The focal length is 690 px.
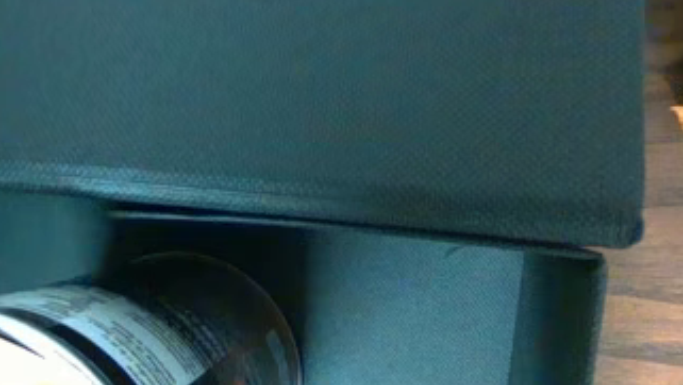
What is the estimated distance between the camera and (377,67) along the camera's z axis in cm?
11.5

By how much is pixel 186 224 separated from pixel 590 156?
0.378ft

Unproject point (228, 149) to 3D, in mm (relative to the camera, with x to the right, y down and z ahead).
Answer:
(-19, -7, 112)

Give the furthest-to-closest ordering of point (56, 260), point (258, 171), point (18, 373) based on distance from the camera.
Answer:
1. point (56, 260)
2. point (258, 171)
3. point (18, 373)

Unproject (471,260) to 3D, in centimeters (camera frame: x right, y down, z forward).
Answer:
(3.2, 1.7, 18.1)

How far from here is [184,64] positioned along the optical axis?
4.68 inches

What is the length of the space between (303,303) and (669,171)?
93 mm

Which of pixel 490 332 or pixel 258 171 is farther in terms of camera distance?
pixel 490 332

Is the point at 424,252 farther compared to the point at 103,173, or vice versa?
the point at 424,252

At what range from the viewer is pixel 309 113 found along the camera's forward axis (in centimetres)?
11.3

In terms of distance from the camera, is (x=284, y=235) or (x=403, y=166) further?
(x=284, y=235)

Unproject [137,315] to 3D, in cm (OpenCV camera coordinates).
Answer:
(-3.5, 2.1, 11.4)

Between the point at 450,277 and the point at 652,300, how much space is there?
4.7 centimetres

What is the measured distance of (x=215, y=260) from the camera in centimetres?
18.6

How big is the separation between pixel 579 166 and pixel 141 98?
0.070 metres

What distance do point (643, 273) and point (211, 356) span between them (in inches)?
4.33

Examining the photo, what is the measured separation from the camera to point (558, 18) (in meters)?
0.115

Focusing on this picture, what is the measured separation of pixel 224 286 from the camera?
168mm

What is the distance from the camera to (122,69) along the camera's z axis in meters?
0.120

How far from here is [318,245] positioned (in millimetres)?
185

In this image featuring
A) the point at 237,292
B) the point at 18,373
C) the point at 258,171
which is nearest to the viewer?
the point at 18,373

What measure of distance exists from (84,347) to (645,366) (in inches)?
5.54

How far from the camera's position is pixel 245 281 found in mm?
182
